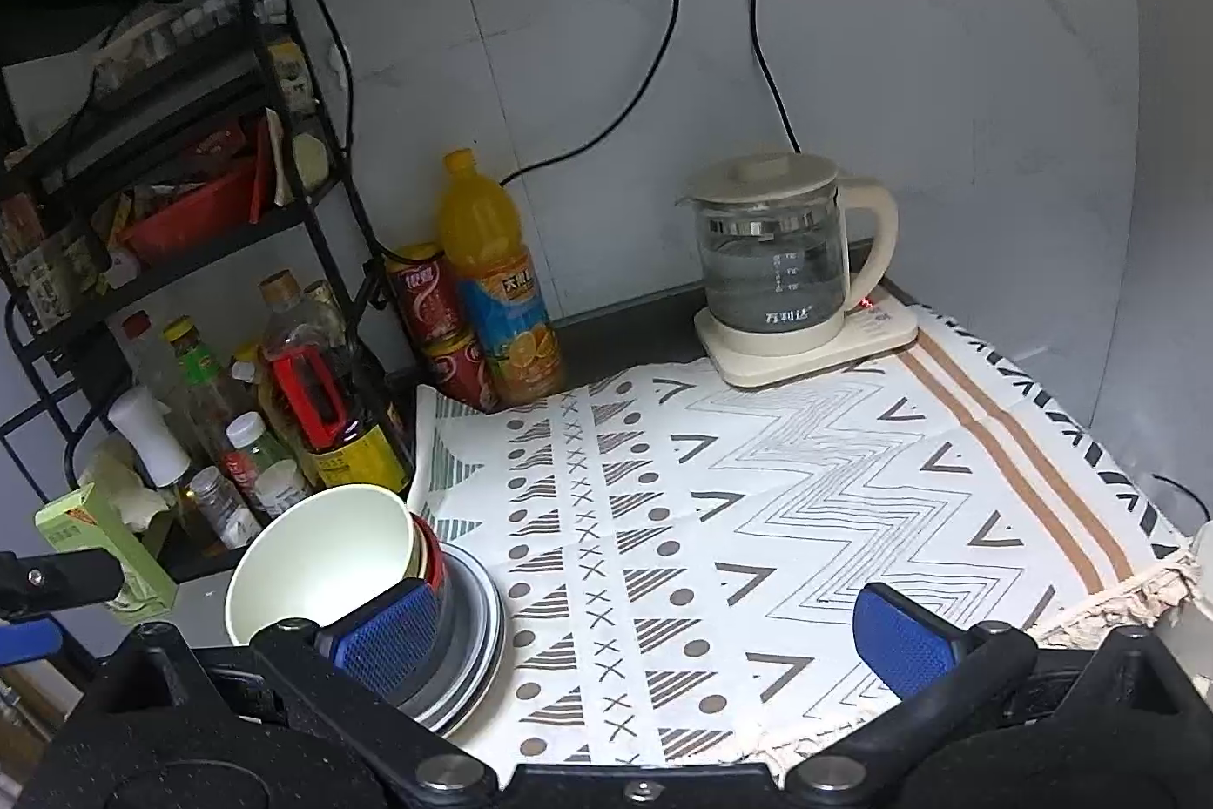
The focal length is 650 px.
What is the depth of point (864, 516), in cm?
48.0
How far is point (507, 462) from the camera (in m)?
0.631
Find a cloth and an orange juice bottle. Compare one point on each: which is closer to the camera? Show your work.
Cloth: at (680, 536), depth ≈ 50.4 cm
Orange juice bottle: at (482, 238), depth ≈ 59.5 cm
Compare the depths: 50.4 < 59.5
Closer to the camera: cloth
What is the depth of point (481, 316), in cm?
64.0
